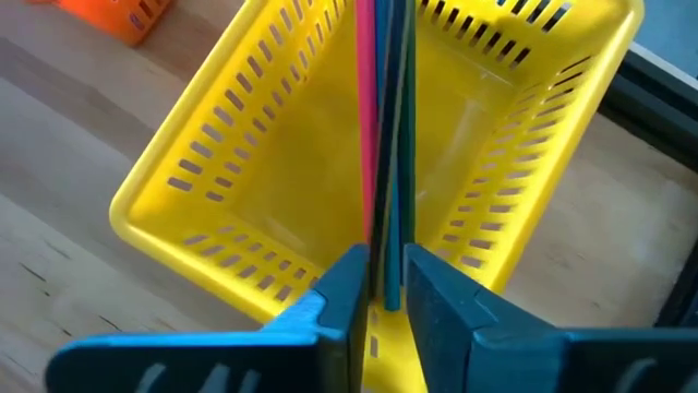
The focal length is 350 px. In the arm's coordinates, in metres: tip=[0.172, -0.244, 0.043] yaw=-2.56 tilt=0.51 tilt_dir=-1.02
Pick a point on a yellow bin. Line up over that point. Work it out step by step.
Yellow bin: at (236, 205)
Going straight down, the gripper lands at: (377, 253)
Gap right in the picture ≈ -0.064 m
Gap up in the picture ≈ 0.021 m
Picture right, in the arm's axes = (cos(yaw), sin(yaw)) = (cos(-2.56), sin(-2.56)) = (-0.836, -0.549)
Picture up, in the arm's axes = (-sin(yaw), cos(yaw)) = (0.549, -0.836)
Move = gap right × picture right + gap up × picture up = -0.064 × (-0.836, -0.549) + 0.021 × (0.549, -0.836) = (0.065, 0.018) m
Goal = tip + move = (0.172, -0.244) + (0.065, 0.018) = (0.237, -0.226) m
Length of the move = √(0.065² + 0.018²) = 0.067 m
Lined up already (within 0.02 m)? 0.067 ≥ 0.02, so no
